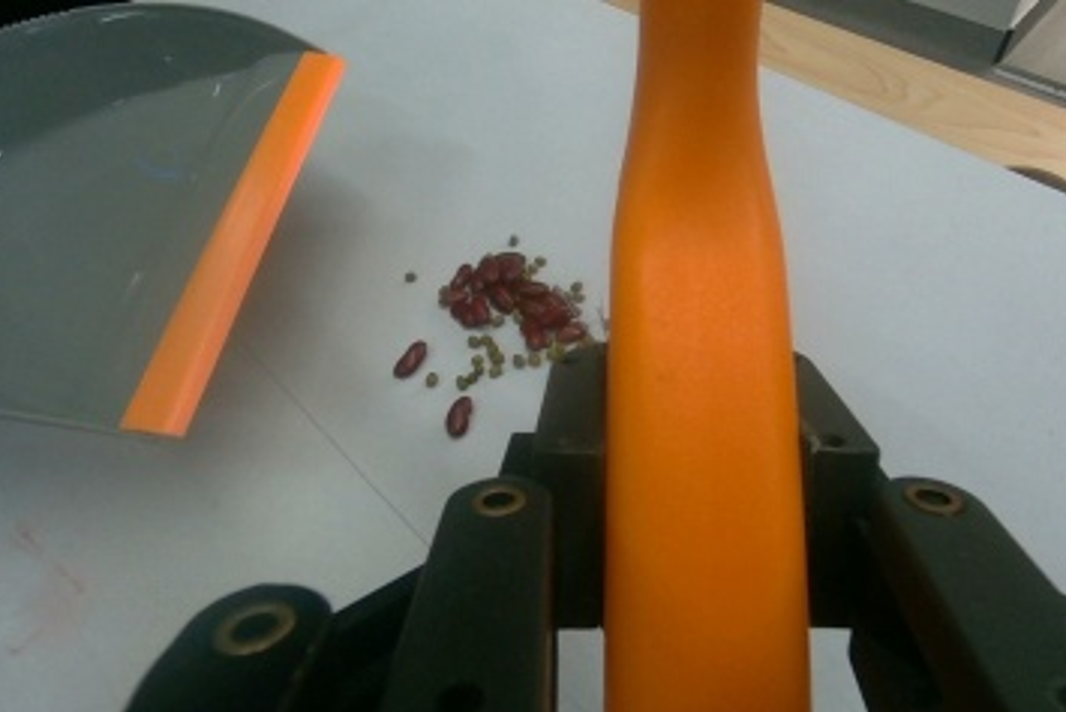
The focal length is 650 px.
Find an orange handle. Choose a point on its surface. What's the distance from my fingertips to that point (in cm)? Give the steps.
Where the fingertips would meet: pixel (668, 410), depth ≈ 11.2 cm
Orange handle: pixel (704, 503), depth ≈ 7.4 cm
Ahead = object depth - fingertip depth = 7.4 - 11.2 = -3.8 cm
Right of the fingertips ≈ 0.1 cm
Down from the fingertips ≈ 0.8 cm
Distance = √(ahead² + right² + down²) = √((-3.8)² + 0.1² + 0.8²) = 3.9 cm
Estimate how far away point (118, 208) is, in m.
0.240
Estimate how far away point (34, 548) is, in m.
0.218
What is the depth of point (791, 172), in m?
0.313
